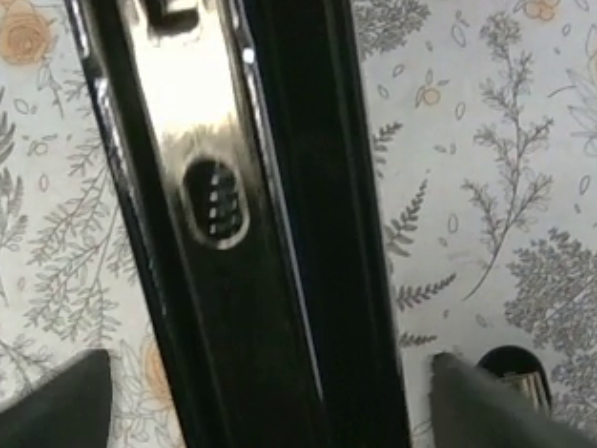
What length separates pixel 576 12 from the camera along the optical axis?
0.347m

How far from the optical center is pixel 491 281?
12.57 inches

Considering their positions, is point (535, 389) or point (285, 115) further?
point (535, 389)

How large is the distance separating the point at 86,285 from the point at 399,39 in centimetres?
17.9

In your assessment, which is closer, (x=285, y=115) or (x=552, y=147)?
(x=285, y=115)

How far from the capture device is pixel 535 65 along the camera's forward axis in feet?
1.121

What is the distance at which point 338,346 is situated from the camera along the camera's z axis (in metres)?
0.105

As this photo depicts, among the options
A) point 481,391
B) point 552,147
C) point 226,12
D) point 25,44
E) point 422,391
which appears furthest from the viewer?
point 25,44

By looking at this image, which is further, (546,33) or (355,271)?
(546,33)

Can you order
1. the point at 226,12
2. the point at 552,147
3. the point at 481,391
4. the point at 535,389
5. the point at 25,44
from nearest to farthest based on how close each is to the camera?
the point at 226,12, the point at 481,391, the point at 535,389, the point at 552,147, the point at 25,44

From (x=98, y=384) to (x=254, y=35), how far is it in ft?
0.238

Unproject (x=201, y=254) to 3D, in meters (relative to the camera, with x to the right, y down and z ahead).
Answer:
(-0.013, 0.004, 0.100)

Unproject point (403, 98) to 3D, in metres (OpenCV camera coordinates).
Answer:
(0.047, -0.056, 0.341)

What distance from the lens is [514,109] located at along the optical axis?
1.106ft

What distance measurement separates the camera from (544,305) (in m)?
0.316

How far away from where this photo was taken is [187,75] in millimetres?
93

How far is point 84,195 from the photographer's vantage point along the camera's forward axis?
33.7cm

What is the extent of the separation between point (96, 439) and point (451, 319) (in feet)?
0.692

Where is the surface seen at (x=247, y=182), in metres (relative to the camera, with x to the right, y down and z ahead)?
(-0.007, -0.005, 0.096)

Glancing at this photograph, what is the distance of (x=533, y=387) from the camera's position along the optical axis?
280 mm

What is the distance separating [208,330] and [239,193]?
0.066ft

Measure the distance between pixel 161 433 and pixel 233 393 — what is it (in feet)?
0.725

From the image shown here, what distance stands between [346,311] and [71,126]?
10.63 inches
